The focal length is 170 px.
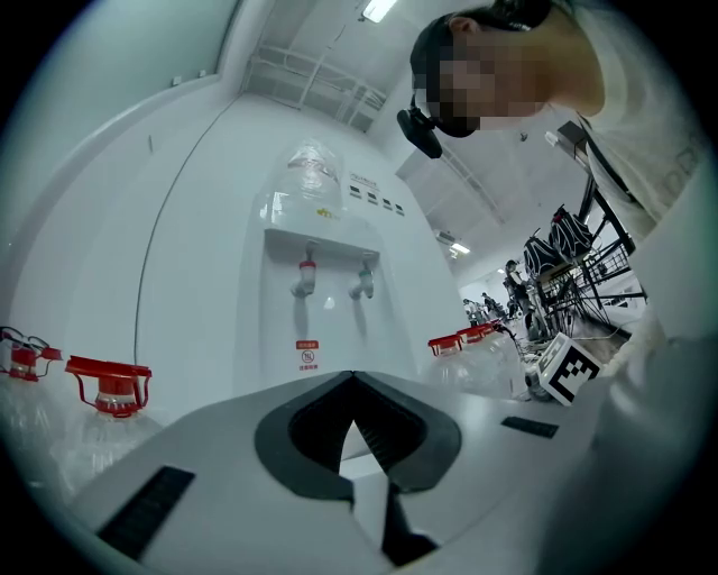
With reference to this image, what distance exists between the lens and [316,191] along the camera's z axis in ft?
1.388

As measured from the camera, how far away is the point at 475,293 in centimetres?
639.8

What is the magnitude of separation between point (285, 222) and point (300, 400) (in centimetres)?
28.7

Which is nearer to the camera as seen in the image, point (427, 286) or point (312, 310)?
point (312, 310)

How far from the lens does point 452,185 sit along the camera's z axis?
3.293 metres

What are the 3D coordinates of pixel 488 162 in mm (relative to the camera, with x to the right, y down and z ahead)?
(2953, -2882, 2749)

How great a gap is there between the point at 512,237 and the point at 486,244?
40.59 inches

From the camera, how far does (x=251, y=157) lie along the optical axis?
2.181ft

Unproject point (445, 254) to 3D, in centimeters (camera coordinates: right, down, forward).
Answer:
(292.1, -114.3, 527.3)

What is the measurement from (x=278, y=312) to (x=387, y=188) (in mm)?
1466

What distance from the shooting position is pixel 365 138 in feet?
6.149

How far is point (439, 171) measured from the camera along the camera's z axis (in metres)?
2.915

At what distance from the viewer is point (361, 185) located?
1096 mm

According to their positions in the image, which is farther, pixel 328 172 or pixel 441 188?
pixel 441 188

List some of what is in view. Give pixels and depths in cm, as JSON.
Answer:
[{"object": "dispenser", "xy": [319, 293], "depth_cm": 29.7}]

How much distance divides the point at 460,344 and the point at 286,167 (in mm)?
829

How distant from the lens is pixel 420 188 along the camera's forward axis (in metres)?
3.276

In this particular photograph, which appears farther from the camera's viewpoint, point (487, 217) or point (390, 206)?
point (487, 217)
